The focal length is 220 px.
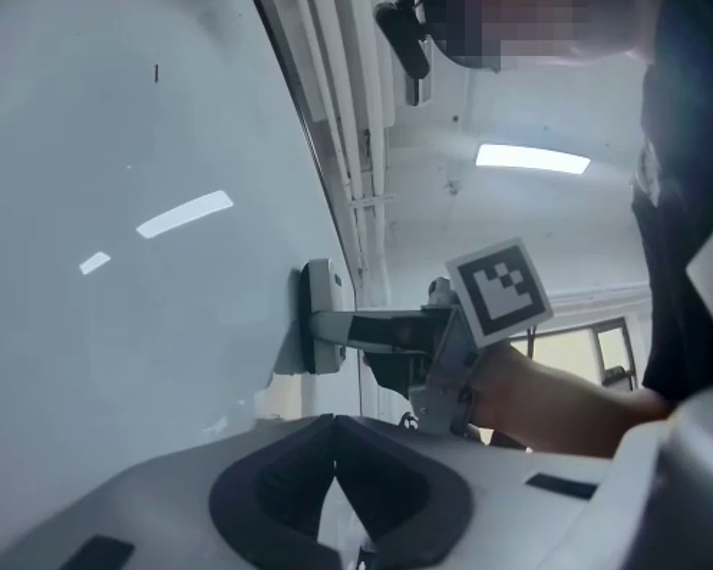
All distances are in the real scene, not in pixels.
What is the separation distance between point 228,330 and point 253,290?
38 millimetres

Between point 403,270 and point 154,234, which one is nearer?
point 154,234

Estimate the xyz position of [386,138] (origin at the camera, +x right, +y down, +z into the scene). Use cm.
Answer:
(28.9, -132.3, 179.5)

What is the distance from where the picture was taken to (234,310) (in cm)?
10.9

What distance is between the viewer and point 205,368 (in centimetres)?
7.9

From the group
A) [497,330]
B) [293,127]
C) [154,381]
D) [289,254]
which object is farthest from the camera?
[293,127]

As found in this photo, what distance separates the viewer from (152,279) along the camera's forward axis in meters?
0.060

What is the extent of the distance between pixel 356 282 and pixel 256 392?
2656 millimetres

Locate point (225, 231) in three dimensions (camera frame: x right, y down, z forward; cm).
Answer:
(-7.3, -3.1, 10.9)

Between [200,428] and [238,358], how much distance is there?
0.044 meters

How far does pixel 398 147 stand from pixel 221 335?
238.0 cm

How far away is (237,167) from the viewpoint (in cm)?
12.4

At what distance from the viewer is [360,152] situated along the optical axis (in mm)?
1790

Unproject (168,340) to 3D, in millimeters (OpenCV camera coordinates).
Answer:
(-70, 20, 63)

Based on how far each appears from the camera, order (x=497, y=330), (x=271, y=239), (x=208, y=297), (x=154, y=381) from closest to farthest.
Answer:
(x=154, y=381) < (x=208, y=297) < (x=497, y=330) < (x=271, y=239)

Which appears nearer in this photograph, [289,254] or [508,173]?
[289,254]

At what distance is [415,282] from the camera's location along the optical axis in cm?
271.6

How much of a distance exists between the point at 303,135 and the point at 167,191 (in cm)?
31.1

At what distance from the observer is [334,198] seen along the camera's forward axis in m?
2.414

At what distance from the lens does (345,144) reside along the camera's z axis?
1.389 metres

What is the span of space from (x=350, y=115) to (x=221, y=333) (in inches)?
59.39

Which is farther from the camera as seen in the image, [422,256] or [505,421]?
[422,256]

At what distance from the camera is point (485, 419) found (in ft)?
0.478
